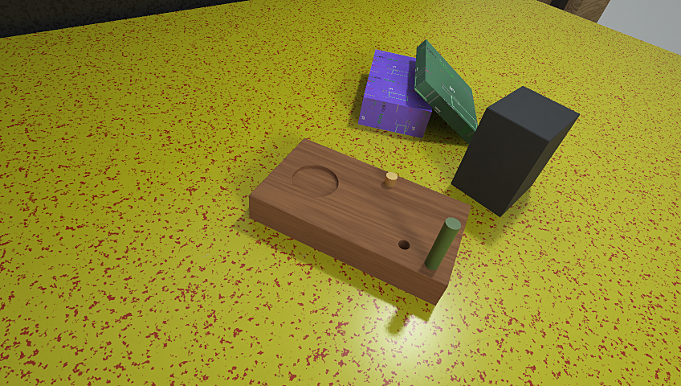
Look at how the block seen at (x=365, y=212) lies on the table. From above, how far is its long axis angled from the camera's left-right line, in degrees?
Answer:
25 degrees
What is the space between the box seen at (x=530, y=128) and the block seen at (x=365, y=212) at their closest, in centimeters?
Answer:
4 centimeters
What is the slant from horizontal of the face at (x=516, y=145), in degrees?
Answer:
90 degrees
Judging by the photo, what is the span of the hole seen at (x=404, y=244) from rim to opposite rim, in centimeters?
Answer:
1 centimeter
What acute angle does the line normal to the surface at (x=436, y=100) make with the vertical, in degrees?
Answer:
90 degrees
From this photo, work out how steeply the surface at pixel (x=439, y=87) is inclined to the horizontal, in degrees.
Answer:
33 degrees
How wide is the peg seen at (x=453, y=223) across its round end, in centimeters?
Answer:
1 centimeter
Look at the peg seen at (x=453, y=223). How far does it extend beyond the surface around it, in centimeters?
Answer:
5 centimeters
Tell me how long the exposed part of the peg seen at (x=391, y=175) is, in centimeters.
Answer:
1 centimeter
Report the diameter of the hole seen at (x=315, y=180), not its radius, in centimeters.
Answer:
4 centimeters
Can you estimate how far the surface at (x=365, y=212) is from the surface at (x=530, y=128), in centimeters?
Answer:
16 centimeters
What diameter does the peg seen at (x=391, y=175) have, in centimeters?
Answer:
1 centimeter
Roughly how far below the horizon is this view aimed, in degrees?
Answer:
44 degrees
